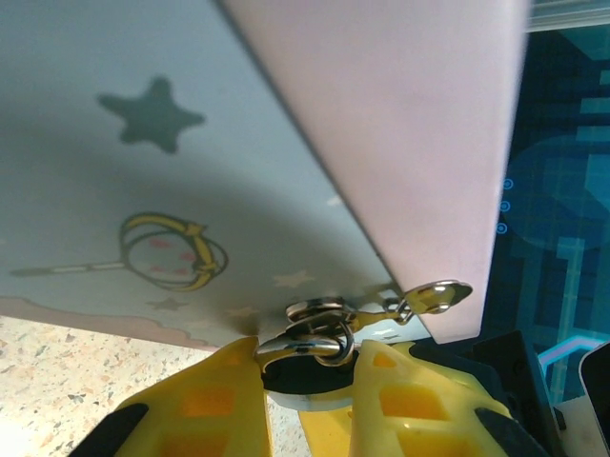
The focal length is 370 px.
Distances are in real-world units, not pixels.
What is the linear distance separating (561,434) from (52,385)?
0.19 m

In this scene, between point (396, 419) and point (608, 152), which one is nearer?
point (396, 419)

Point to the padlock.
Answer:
(297, 375)

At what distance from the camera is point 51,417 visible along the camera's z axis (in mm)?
121

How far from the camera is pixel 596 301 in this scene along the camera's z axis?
546 mm

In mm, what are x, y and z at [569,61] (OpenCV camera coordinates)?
(414, -261, 574)

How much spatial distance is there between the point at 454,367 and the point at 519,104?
61.2 cm

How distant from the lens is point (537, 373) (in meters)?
0.15

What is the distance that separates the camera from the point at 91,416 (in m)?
0.13

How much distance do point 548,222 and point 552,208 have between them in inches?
0.91

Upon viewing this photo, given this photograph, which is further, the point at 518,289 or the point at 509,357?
the point at 518,289

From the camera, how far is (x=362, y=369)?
0.07m

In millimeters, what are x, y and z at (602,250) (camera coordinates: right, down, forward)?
(443, 34, 545)

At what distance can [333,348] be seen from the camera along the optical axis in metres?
0.08

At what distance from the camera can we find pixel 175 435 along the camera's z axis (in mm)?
55

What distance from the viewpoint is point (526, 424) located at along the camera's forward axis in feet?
0.45

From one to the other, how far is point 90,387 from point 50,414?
0.01 metres
